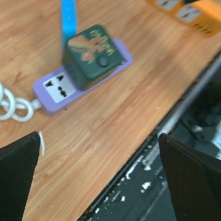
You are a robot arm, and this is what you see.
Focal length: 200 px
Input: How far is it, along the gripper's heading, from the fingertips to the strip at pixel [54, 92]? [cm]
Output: 11.4 cm.
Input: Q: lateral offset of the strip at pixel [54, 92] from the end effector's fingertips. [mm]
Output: Left 62 mm.
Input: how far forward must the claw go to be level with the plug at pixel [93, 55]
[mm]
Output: 121 mm.
